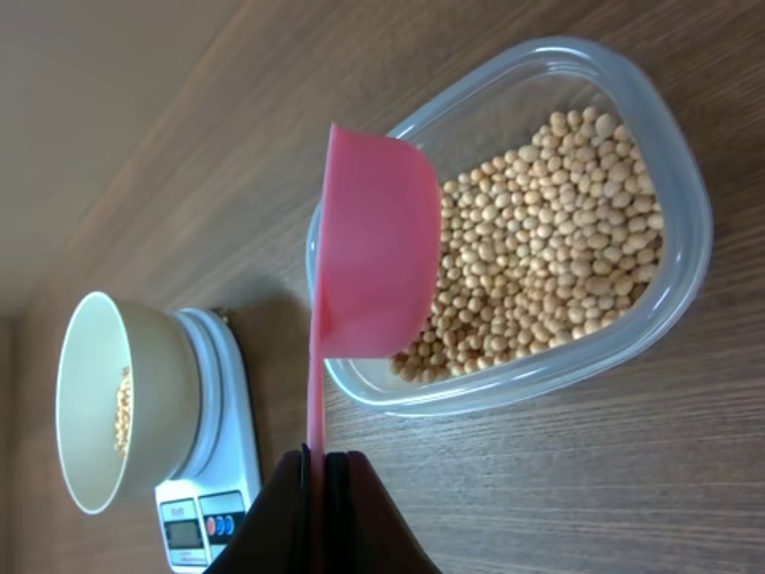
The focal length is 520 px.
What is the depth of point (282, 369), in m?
0.386
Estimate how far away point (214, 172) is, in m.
0.489
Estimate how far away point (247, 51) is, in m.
0.462
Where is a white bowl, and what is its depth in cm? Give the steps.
Pixel: (131, 326)
Opposite edges: (128, 303), (128, 496)
Size in pixels = 496 − 303 = 193 px
Real size ≈ 13.3 cm
Distance from the camera = focal length × real size ÷ size in pixels = 520 × 13.3 ÷ 193 = 35.8 cm
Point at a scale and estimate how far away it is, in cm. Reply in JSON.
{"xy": [206, 496], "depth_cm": 41.0}
